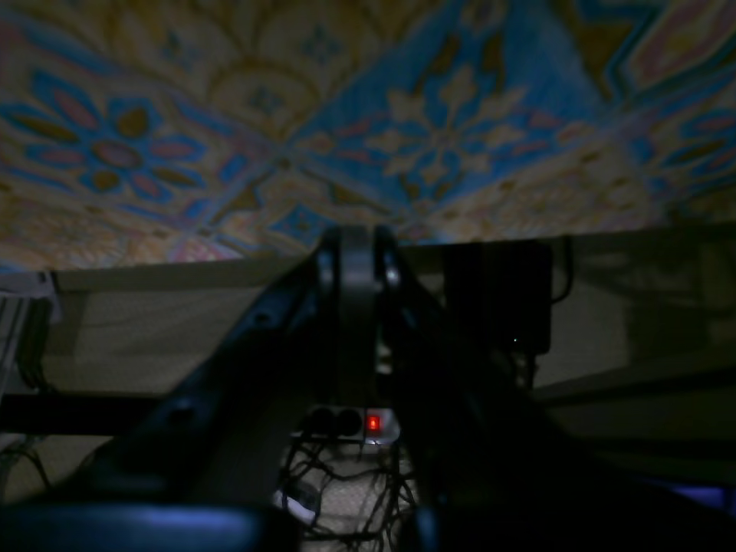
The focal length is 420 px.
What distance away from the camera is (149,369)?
69.1 centimetres

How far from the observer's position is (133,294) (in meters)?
0.722

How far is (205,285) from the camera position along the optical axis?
0.726 metres

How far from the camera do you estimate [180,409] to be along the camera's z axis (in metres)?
0.061

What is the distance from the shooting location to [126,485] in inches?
1.96

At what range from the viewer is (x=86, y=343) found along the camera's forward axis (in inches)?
27.61
